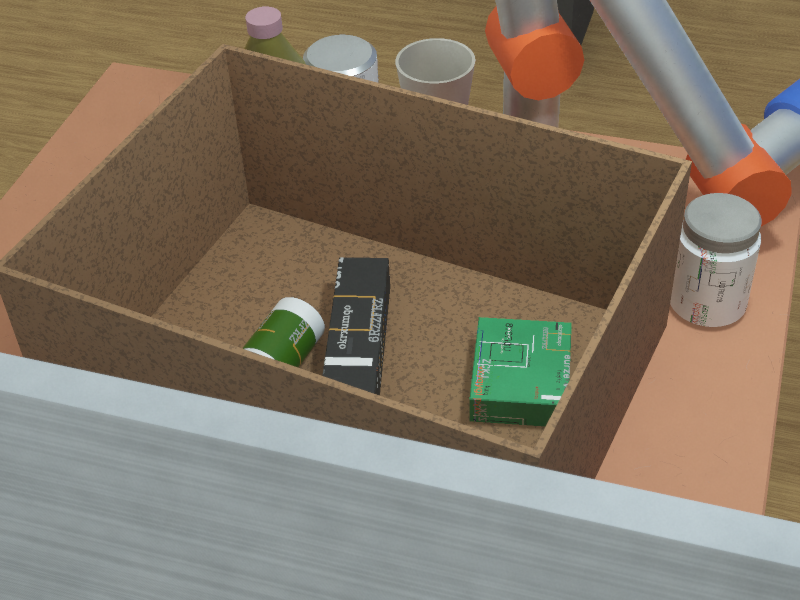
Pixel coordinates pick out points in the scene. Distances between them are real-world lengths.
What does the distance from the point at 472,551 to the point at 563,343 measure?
0.480m

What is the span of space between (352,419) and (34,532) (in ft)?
0.744

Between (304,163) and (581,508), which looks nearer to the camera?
(581,508)

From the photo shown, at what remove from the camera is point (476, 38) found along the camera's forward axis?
2.626m

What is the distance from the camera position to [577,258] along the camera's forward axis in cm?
102.6

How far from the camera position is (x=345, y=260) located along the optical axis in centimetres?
105.4

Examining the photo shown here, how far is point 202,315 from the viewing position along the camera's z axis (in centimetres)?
106.4

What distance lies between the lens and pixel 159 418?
20.89 inches

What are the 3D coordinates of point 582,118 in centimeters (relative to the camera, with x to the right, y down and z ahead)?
(34.7, -34.5, 241.5)

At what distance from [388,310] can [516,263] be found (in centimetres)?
11.4

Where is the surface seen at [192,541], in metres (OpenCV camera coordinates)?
(-0.096, 0.111, 0.585)

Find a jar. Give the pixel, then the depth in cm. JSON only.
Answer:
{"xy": [716, 259], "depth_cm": 97.8}

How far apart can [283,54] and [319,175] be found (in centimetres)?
10.7

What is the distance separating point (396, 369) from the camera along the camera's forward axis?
1011mm

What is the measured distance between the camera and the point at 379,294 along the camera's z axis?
3.357ft

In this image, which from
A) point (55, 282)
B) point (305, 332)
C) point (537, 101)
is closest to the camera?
point (55, 282)

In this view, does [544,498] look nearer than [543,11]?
Yes

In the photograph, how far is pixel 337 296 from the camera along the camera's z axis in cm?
102.4
